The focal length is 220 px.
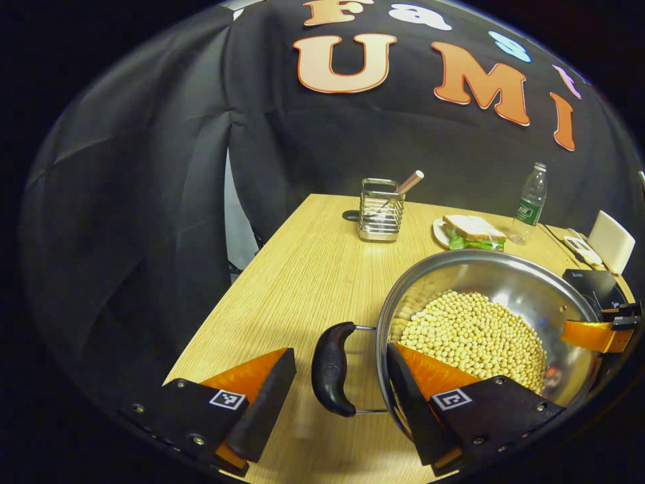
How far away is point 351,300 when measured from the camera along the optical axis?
230mm

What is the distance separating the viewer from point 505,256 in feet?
0.654

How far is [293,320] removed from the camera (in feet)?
0.664

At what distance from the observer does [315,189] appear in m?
0.718

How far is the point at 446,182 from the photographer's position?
565 mm

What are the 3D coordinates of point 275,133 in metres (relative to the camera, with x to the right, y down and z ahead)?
(-0.162, -0.404, 0.612)

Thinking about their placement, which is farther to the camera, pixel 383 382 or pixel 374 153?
pixel 374 153

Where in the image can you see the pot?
(514,286)

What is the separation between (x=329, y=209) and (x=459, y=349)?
0.400 meters

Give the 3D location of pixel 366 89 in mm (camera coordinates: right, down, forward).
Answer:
(118, -510, 470)

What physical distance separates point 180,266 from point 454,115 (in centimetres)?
92.8

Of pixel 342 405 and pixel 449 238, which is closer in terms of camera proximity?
pixel 342 405

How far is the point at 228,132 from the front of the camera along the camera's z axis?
1.749ft

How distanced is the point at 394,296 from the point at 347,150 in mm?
583

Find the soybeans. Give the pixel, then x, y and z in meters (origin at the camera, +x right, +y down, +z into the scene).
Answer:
[471,336], at (0.154, 0.113, 0.164)

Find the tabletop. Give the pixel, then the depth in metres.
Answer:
[303,282], 0.256 metres

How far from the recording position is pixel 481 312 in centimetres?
18.8

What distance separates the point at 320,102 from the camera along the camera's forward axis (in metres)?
0.526

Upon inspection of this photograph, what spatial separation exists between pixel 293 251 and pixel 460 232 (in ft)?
0.980
